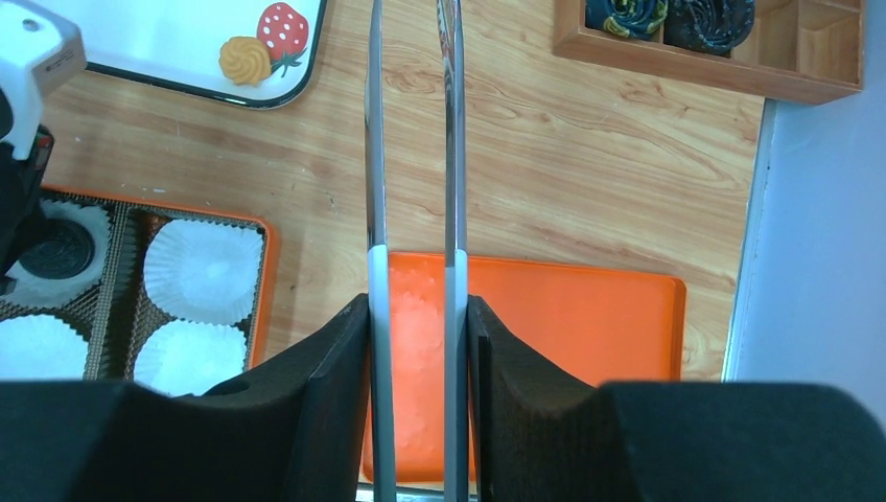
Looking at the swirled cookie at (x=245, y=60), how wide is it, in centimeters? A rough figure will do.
4 centimeters.
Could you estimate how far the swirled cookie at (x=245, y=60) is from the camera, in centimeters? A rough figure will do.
37 centimeters.
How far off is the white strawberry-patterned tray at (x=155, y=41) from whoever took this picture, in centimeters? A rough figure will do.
36 centimeters.
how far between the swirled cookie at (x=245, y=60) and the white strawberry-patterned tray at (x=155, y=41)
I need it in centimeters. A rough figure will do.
7 centimeters.
